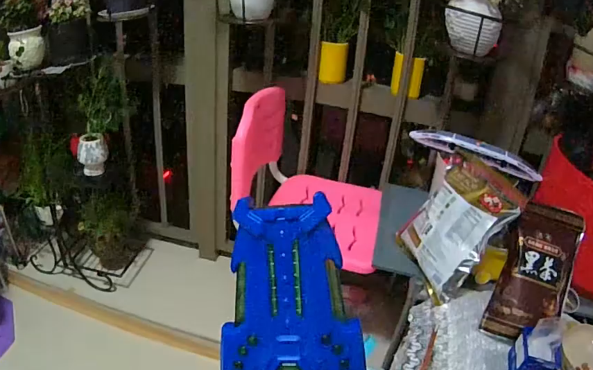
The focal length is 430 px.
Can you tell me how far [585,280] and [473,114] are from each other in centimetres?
56.2

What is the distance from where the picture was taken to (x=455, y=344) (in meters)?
0.729

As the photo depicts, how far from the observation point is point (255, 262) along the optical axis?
276 millimetres

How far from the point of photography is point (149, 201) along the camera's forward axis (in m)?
1.594

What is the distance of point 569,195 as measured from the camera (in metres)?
0.919

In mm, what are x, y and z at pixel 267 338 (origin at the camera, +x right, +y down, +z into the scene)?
(-18, 103, 275)

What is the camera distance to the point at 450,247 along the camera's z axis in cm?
84.7

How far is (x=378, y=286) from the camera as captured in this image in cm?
142.2

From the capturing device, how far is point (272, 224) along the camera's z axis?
0.893 ft

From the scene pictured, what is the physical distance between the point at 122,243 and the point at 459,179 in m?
1.146

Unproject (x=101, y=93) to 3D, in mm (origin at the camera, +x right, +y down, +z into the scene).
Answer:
(-572, -288, 1167)

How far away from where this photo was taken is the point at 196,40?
1216 millimetres

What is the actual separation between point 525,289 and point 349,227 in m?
0.528

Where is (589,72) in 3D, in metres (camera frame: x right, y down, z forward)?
(0.741, -0.298, 0.860)

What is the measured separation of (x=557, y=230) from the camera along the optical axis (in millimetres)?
771
